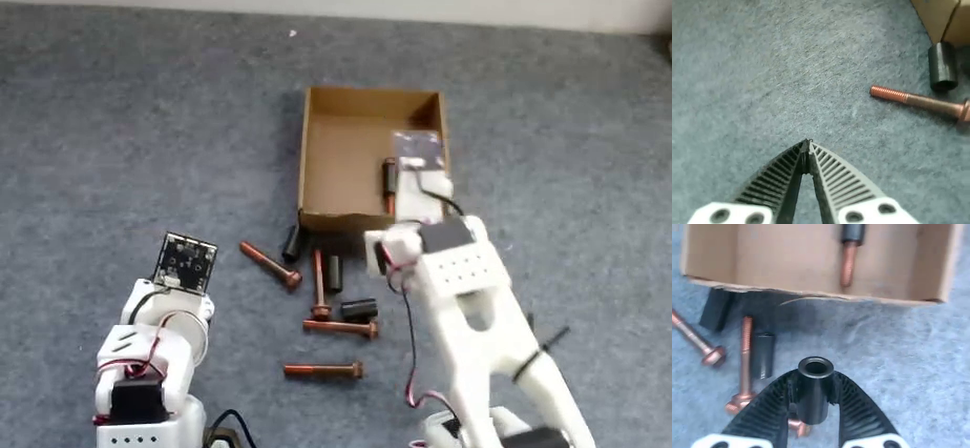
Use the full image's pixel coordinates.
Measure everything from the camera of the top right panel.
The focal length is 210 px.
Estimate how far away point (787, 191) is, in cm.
8.9
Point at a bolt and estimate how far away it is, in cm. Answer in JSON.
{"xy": [918, 100], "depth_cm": 15.5}
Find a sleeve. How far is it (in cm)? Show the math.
Location: (943, 65)
Edge pixels: (941, 42), (944, 91)
Apparent size = sqrt((944 - 941)^2 + (91 - 42)^2) = 49 px
True size: about 3.8 cm
Depth = focal length * true size / apparent size = 210 * 3.8 / 49 = 16.3 cm
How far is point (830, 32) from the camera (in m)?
0.216
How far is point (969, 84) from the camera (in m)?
0.159
